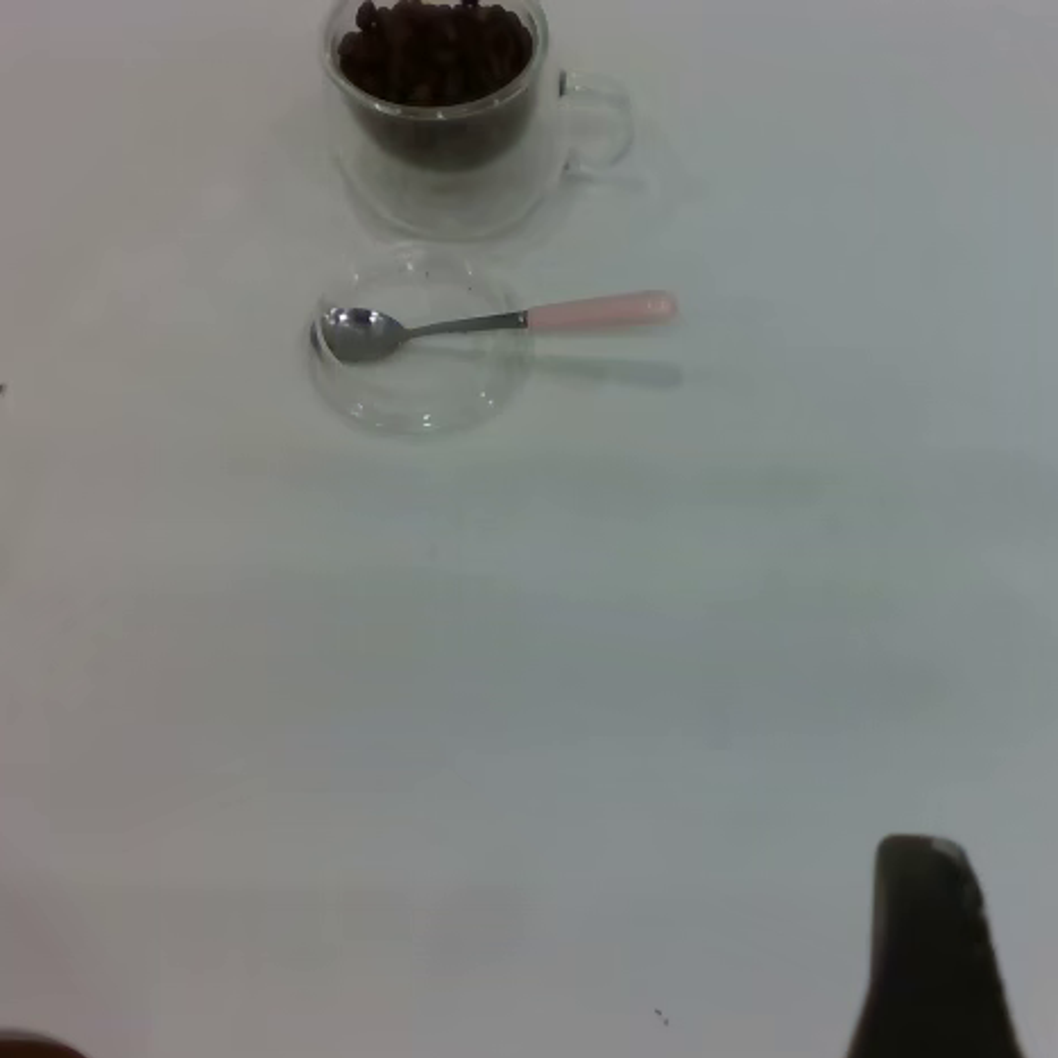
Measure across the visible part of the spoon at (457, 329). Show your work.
True size ≈ 13.7 cm
Edges: (325, 337), (671, 318)
Size in pixels = sqrt((671 - 325)^2 + (337 - 318)^2) = 347 px
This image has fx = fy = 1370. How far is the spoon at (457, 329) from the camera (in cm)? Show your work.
Depth = focal length * true size / size in pixels = 1370 * 13.7 / 347 = 54.1 cm
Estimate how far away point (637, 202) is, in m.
0.586
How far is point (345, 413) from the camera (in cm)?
53.1
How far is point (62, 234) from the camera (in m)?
0.561
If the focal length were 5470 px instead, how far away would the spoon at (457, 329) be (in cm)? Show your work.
Depth = focal length * true size / size in pixels = 5470 * 13.7 / 347 = 216.0 cm
